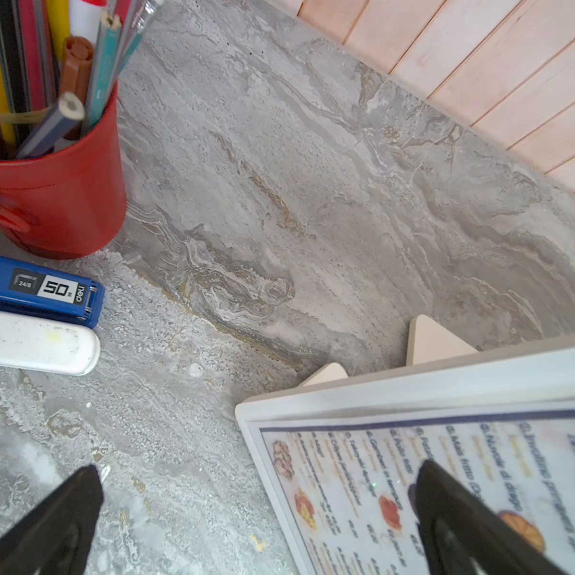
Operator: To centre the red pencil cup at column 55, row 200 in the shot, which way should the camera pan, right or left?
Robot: left
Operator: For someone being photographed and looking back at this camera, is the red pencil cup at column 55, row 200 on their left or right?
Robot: right
